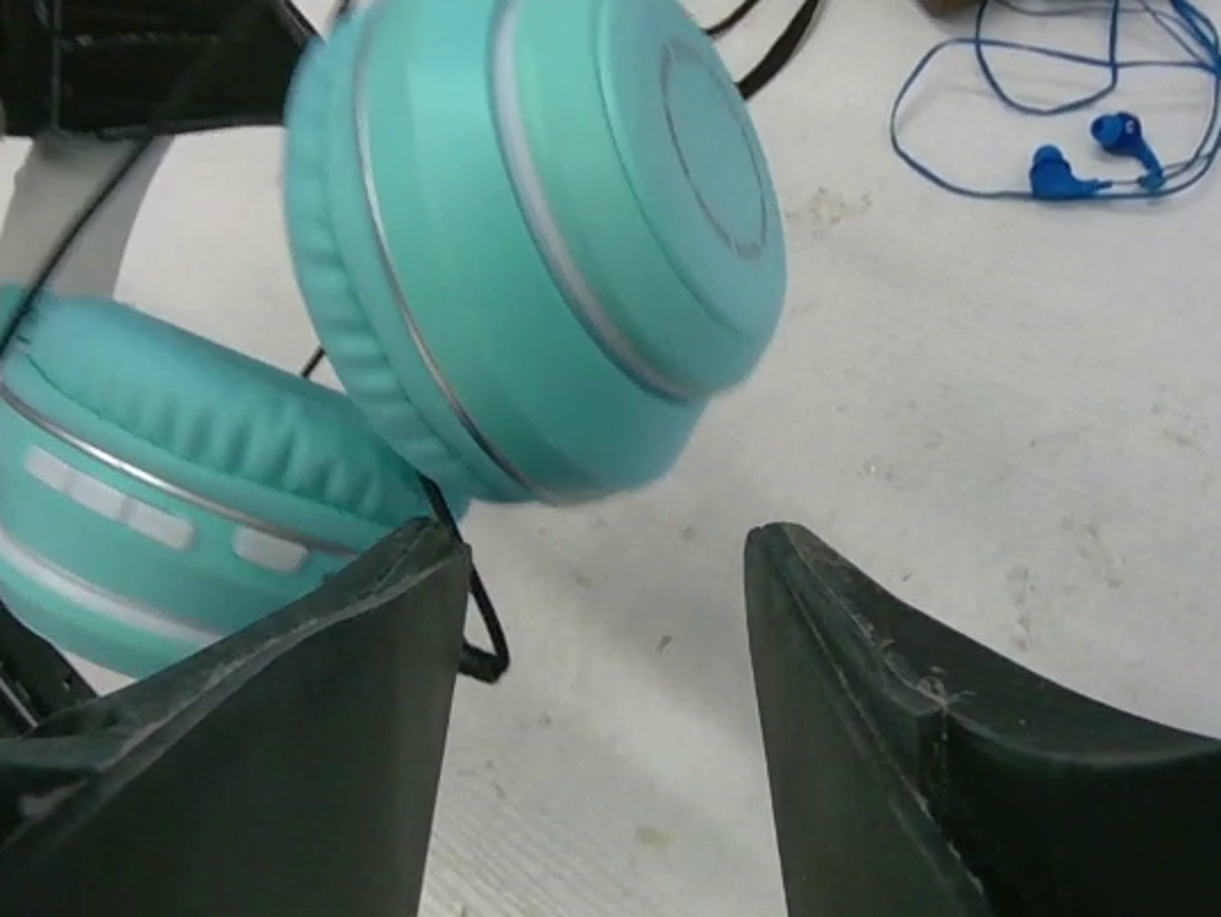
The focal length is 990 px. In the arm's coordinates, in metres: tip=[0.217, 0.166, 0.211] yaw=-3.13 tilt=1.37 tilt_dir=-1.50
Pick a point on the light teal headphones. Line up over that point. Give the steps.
Light teal headphones: pixel (532, 196)
Where the gripper would land: (787, 760)
Gap right in the image: about 0.001 m
Gap up in the image: about 0.034 m
Image right, in the arm's axes = (cos(yaw), sin(yaw)) = (cos(-3.13), sin(-3.13)) = (-1.000, -0.012)
Image up, in the arm's axes = (-sin(yaw), cos(yaw)) = (0.012, -1.000)
Move = gap right * image right + gap up * image up = 0.001 * (-1.000, -0.012) + 0.034 * (0.012, -1.000) = (-0.001, -0.034) m
Goal = tip + move = (0.217, 0.166) + (-0.001, -0.034) = (0.216, 0.132) m
Length of the move = sqrt((-0.001)^2 + (-0.034)^2) = 0.034 m
Lined up before the move (within 0.02 m)? 0.034 >= 0.02, so no
